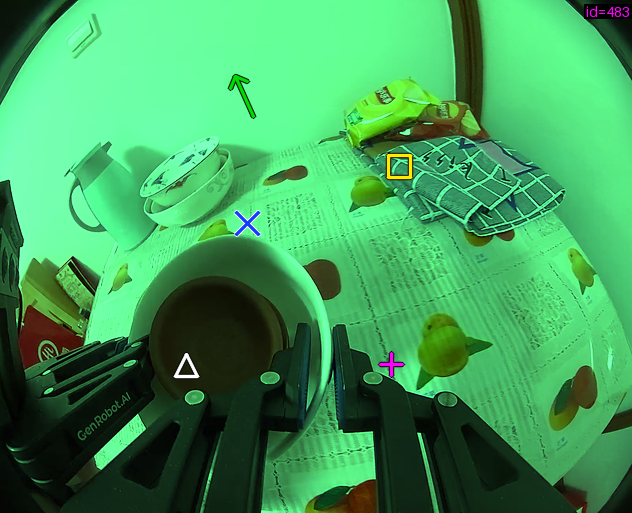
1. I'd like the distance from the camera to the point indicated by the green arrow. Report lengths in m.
Estimated at 0.346 metres.
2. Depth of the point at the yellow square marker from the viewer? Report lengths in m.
Approximately 0.287 metres.
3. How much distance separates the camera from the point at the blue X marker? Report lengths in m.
The point at the blue X marker sits about 0.351 metres away.
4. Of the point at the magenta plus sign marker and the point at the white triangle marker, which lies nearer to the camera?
It looks like the point at the white triangle marker is nearer.
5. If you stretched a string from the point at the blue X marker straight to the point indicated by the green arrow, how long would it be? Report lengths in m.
0.315 metres or so.
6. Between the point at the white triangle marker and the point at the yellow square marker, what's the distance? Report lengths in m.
About 0.311 metres apart.
